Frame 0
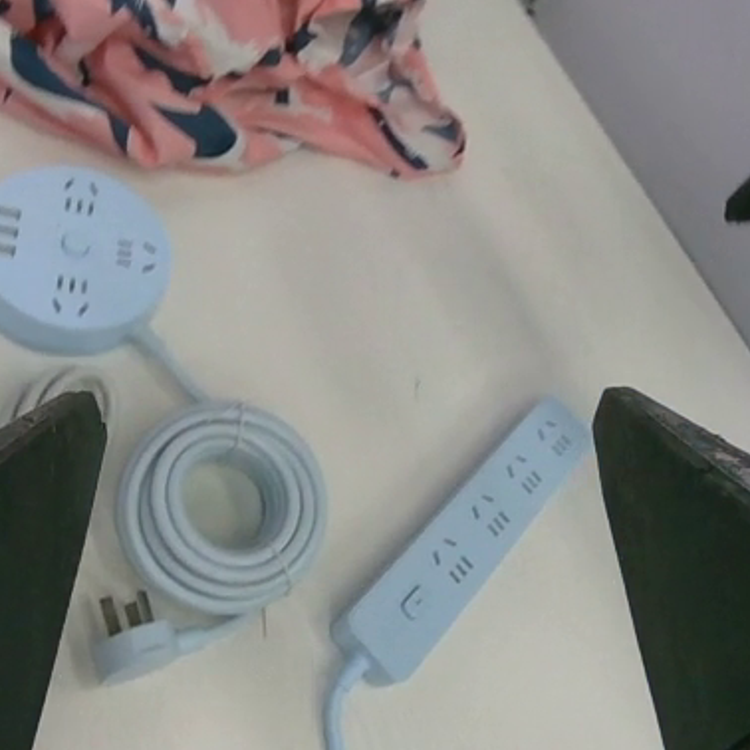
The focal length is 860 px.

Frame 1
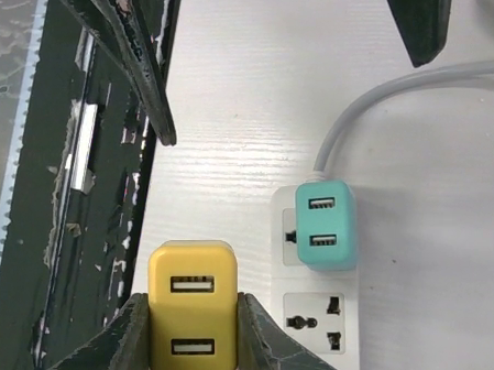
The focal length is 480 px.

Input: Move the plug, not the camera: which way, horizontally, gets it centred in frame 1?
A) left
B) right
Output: A
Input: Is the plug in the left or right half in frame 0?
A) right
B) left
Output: B
